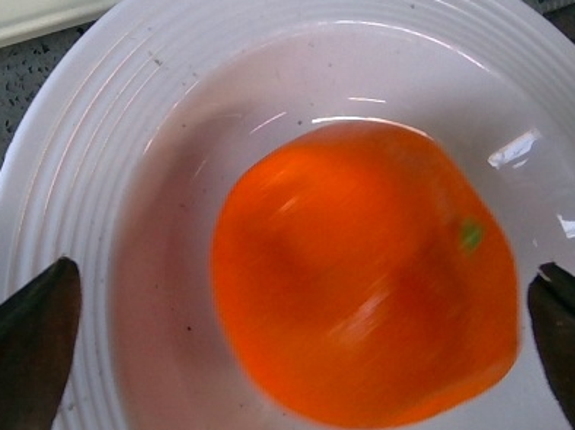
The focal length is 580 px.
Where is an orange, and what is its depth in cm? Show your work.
Location: (393, 236)
Opposite edges: (293, 143), (429, 415)
Span in pixels = √((429 − 293)² + (415 − 143)²) = 304 px
Actual span ≈ 6.6 cm
Depth = focal length × actual span ÷ span in pixels = 580 × 6.6 ÷ 304 = 12.6 cm
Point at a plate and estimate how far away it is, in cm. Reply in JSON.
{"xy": [57, 191], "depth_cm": 13.6}
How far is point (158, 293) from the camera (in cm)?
15.4
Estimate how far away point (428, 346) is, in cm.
12.1
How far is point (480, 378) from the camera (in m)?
0.125
